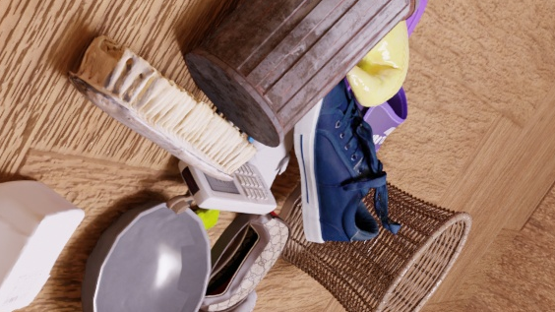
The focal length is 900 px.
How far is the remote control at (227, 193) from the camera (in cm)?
98.7
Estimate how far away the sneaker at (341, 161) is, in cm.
107.5
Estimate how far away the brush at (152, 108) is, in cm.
82.1
